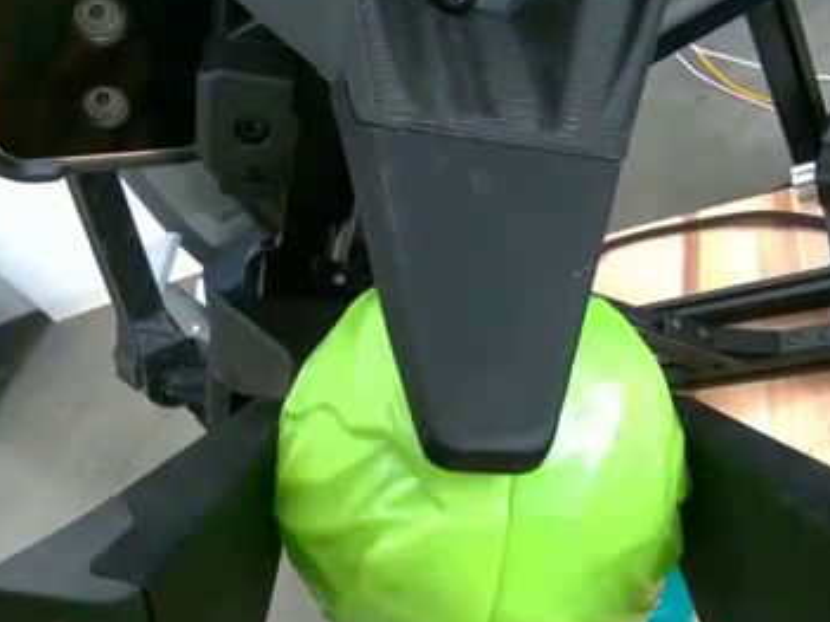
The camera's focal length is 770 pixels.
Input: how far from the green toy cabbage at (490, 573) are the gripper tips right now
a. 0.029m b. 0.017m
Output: a. 0.029m
